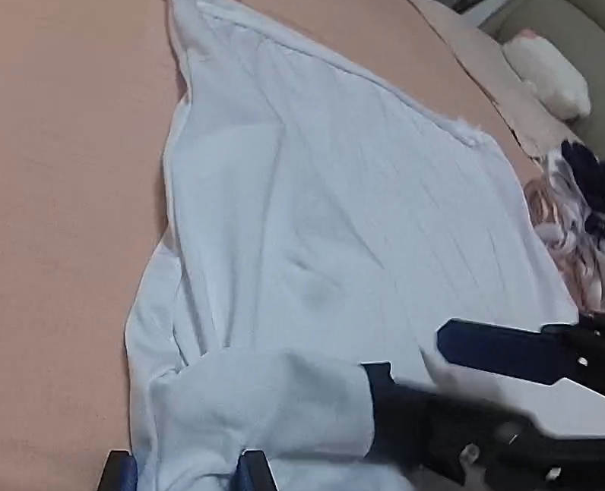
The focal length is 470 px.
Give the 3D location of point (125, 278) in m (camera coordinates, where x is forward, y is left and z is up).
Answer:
(0.158, 0.062, -0.011)

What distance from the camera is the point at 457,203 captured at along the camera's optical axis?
35.0 centimetres

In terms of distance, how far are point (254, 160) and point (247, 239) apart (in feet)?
0.149

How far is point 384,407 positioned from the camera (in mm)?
165

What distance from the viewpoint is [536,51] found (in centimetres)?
103.7

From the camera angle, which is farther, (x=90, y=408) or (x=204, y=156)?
(x=204, y=156)

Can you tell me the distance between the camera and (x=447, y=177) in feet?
1.195

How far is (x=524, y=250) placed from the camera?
38.8 centimetres

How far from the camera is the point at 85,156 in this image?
0.590ft

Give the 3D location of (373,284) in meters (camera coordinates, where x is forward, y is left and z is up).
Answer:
(0.224, -0.034, -0.017)

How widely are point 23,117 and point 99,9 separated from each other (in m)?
0.129

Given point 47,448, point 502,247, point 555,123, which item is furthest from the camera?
point 555,123

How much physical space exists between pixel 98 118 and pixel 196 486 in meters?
0.165

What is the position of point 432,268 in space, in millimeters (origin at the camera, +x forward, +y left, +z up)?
(276, -79, -11)

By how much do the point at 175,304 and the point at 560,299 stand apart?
383 millimetres

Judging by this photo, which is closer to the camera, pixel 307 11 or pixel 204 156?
pixel 204 156

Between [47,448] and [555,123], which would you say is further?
[555,123]

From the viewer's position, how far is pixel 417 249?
0.277 meters

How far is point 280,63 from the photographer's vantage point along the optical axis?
0.308 metres

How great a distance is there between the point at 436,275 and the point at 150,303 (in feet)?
0.597

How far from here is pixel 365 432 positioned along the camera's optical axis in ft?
0.514

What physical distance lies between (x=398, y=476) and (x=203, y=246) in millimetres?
117

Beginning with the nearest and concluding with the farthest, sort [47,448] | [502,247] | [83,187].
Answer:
[47,448], [83,187], [502,247]
